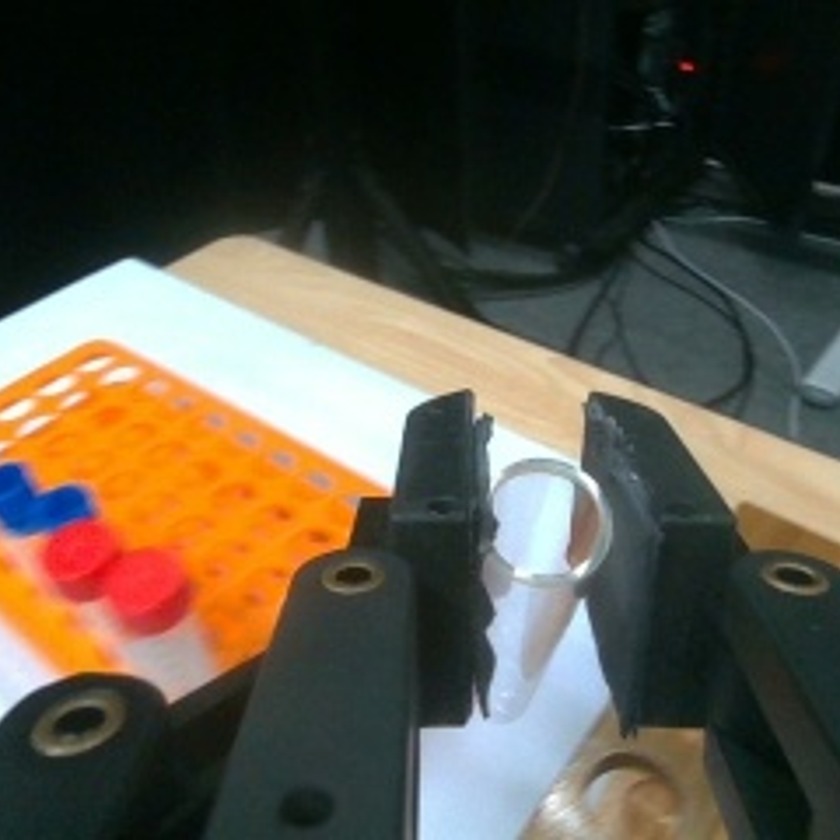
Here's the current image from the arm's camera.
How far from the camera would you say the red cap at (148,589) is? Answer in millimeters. Close to 186 mm.
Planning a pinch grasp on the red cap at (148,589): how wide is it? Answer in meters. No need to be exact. The red cap at (148,589): about 0.02 m.
